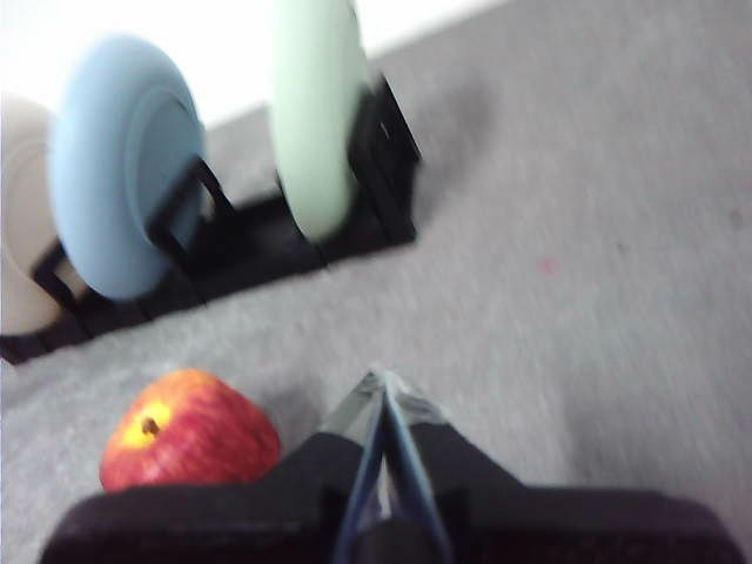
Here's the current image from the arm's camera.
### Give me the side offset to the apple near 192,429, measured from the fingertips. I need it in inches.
left by 3.2 inches

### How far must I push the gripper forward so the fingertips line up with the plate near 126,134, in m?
0.238 meters

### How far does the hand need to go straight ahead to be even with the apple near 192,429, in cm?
7.1 centimeters

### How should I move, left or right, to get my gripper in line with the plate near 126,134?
left

